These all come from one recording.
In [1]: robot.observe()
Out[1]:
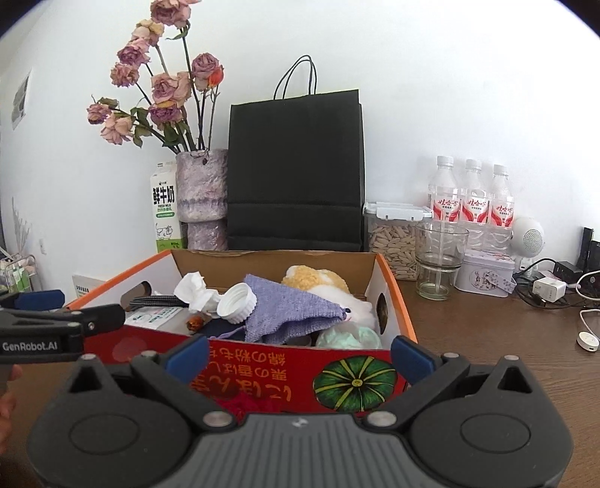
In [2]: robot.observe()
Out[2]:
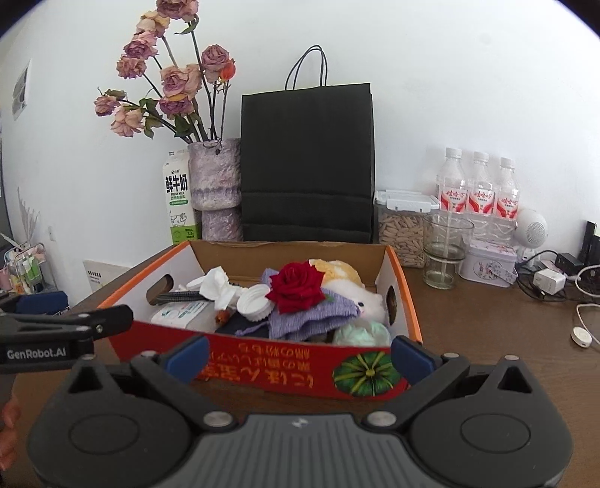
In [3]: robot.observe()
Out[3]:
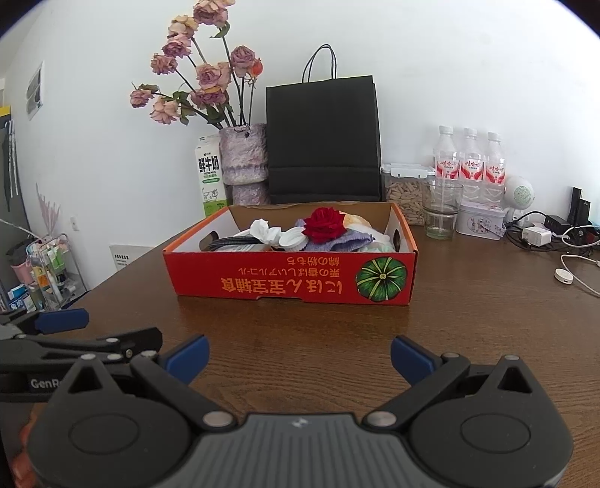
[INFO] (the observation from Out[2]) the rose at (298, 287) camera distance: 10.4 inches
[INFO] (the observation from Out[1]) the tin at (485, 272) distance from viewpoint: 15.4 inches
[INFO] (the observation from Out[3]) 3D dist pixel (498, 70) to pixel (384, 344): 27.5 inches
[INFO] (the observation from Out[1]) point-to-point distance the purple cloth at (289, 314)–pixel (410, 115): 18.9 inches
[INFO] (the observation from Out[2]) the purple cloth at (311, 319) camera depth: 9.7 inches
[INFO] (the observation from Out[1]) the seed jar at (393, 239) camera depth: 17.7 inches
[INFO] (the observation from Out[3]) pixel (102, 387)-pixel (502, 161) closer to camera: Pixel (102, 387)
